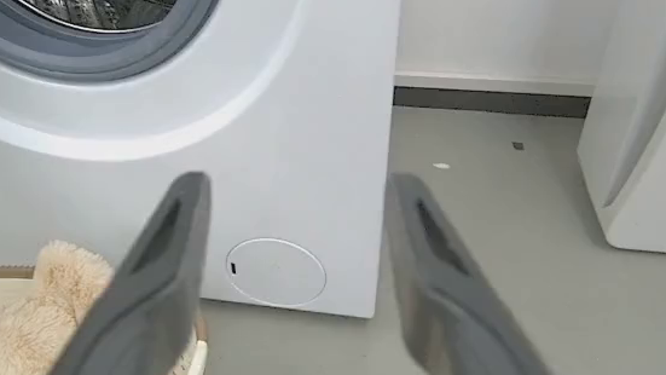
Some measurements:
Determine whether the point at (203, 142) is located at a distance greater than 100 centimetres from the camera.
Answer: no
distance from camera to the point at (467, 104)?
Answer: From where the picture was taken, the point at (467, 104) is about 107.9 centimetres away.
The point at (492, 240) is further than the point at (82, 148) by how much?
Answer: The depth offset of the point at (492, 240) relative to the point at (82, 148) is 25.4 centimetres.
Is it the case that the point at (606, 226) is closer to the camera than the point at (38, 157)?
Answer: no
Compute the depth of the point at (314, 286) in camera coordinates.
Answer: The depth of the point at (314, 286) is 66.9 centimetres.
What's the distance between the point at (82, 148) and the point at (314, 286)?
Answer: The estimated distance from the point at (314, 286) to the point at (82, 148) is 29.0 centimetres.
